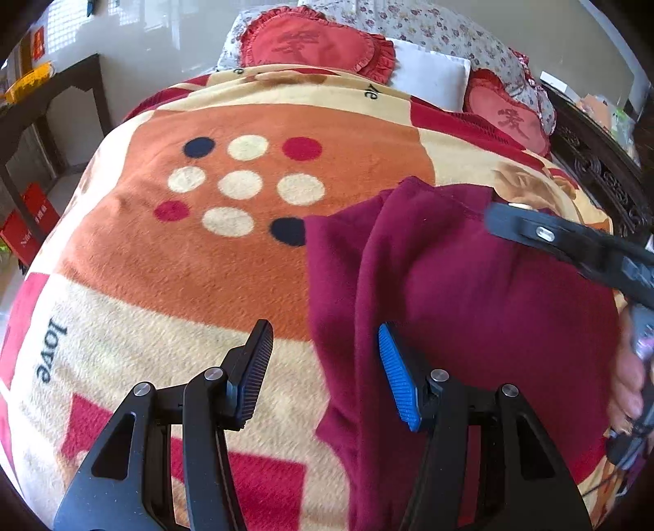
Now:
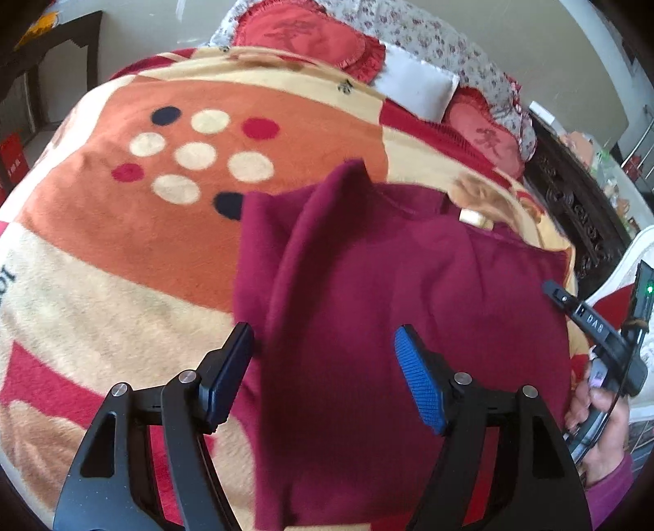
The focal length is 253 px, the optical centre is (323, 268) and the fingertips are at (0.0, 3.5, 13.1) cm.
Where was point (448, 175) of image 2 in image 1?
[488, 169]
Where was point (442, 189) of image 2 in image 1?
[488, 185]
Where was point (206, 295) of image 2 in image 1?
[280, 326]
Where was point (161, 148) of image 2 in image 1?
[202, 181]
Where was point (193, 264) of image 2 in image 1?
[261, 296]
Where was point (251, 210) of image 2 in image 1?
[316, 235]
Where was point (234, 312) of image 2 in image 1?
[312, 340]
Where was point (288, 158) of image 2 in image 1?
[336, 175]
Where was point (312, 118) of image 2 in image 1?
[348, 130]
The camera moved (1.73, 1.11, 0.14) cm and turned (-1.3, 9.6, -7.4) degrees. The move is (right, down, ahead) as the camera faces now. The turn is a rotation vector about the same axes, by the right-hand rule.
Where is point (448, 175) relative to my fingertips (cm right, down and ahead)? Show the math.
Same point in image 1: (488, 169)
Lens distortion: too large to triangulate
Estimated depth ≈ 25.5 cm
Right of the camera ≈ 14.6 cm
Down from the camera ≈ -10.8 cm
Offset = (right, down, depth) - fingertips = (14.6, -10.8, 25.5) - (0.0, 3.5, 13.1) = (14.6, -14.3, 12.4) cm
Would the fingertips close on that exact spot? no
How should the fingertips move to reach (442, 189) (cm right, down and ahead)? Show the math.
Same point in image 1: (488, 185)
Lens distortion: too large to triangulate
Estimated depth ≈ 23.2 cm
Right of the camera ≈ 12.4 cm
Down from the camera ≈ -8.2 cm
Offset = (right, down, depth) - fingertips = (12.4, -8.2, 23.2) - (0.0, 3.5, 13.1) = (12.4, -11.7, 10.1) cm
Would the fingertips close on that exact spot? no
